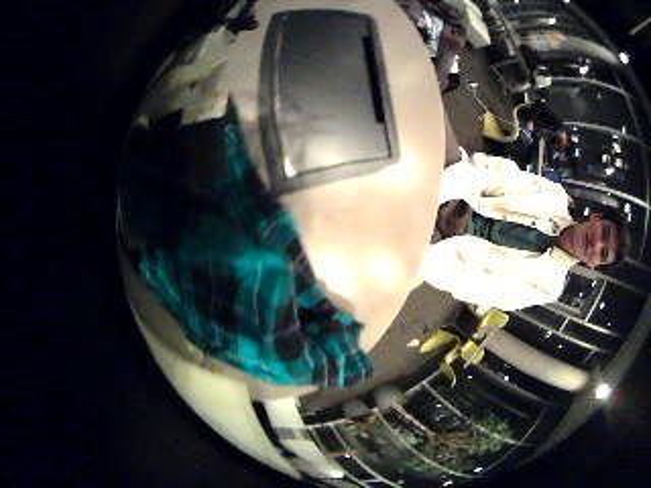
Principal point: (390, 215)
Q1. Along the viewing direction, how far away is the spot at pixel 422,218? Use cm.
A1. Around 22 cm.

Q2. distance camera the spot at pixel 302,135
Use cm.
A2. Around 11 cm.

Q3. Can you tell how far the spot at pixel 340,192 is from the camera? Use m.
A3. Around 0.15 m.

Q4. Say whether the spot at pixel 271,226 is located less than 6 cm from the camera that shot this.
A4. No.

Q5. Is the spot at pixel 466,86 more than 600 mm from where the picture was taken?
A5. Yes.

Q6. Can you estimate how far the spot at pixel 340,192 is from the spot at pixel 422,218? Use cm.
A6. Around 12 cm.

